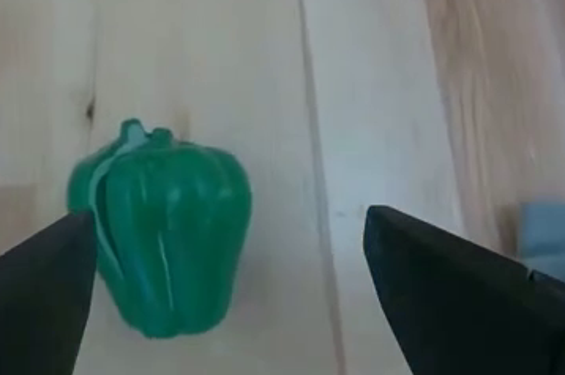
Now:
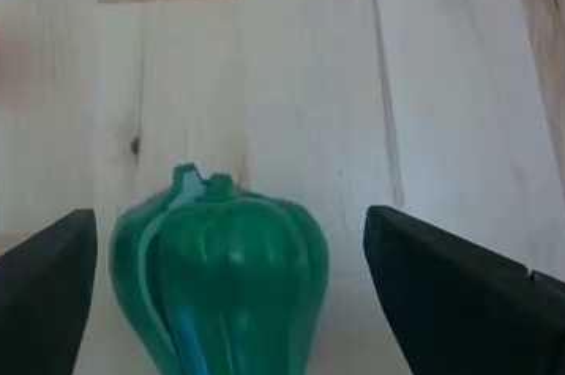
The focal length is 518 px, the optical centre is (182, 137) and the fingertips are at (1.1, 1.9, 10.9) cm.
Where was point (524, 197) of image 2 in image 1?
[419, 153]
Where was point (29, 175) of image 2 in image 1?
out of view
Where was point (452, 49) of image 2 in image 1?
[363, 27]
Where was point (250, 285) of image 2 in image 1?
[184, 216]
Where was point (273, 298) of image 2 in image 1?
[204, 226]
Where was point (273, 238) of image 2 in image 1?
[204, 178]
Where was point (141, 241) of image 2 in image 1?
[91, 181]
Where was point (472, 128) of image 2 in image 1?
[378, 94]
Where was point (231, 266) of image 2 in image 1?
[168, 201]
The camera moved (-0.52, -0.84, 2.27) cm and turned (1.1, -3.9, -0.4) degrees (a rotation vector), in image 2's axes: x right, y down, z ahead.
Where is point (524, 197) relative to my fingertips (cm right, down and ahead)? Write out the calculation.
Same point in image 1: (419, 153)
Lens distortion: small
Corrected for the turn = (419, 153) rotated by (-1.1, 3.9, 0.4) degrees = (463, 166)
Parallax in x = 463 − 524 = -61 px
Pixels from centre = 463 − 182 = 281 px
Depth = (focal length × move right − pixels from centre × move ahead) ÷ parallax = (518 × (-0.52) − 281 × 2.27) ÷ (-61) = (-269.36 − 637.87) ÷ (-61) = -907.23 ÷ (-61) = 14.9 cm
Right of the camera ≈ 10.0 cm
Down from the camera ≈ 1.7 cm
From the fingertips = (right, down, depth) − fingertips = (10.0, 1.7, 14.9) − (1.1, 1.9, 10.9) = (8.9, -0.2, 4.0) cm
Between the fingers? no
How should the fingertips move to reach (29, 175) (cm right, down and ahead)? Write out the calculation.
Same point in image 1: out of view, so can't triangulate
Estimated depth ≈ 15.5 cm
Right of the camera = (x − centre x) × depth ÷ focal length = (29 − 182) × 15.5 ÷ 518 = -4.6 cm
Down from the camera = (y − centre y) × depth ÷ focal length = (175 − 137) × 15.5 ÷ 518 = 1.1 cm
From the fingertips = (right, down, depth) − fingertips = (-4.6, 1.1, 15.5) − (1.1, 1.9, 10.9) = (-5.7, -0.8, 4.6) cm
Between the fingers? no
